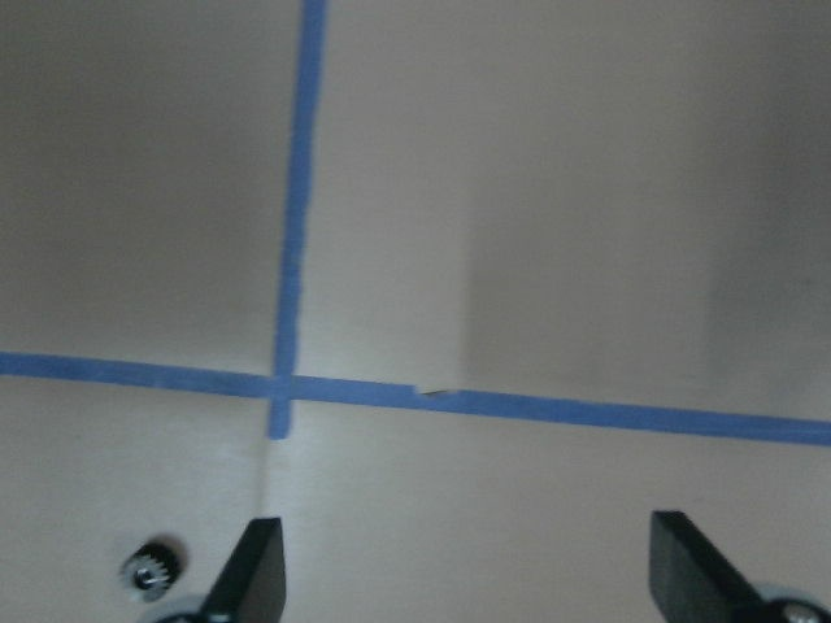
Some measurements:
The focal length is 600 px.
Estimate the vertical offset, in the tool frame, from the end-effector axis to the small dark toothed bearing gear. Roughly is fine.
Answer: Down: 7 centimetres.
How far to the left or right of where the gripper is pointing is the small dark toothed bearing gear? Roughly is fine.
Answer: Left: 13 centimetres.
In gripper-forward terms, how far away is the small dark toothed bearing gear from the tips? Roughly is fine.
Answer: 10 centimetres.
